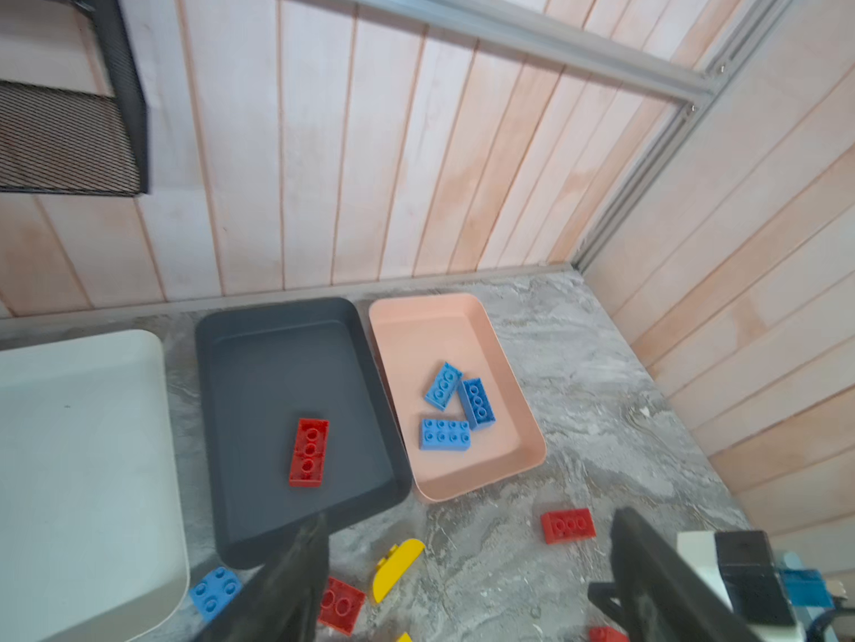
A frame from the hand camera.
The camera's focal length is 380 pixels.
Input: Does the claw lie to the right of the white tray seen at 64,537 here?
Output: yes
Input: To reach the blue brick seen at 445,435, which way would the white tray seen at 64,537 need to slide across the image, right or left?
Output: right
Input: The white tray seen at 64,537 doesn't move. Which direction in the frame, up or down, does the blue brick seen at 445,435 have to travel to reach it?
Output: down
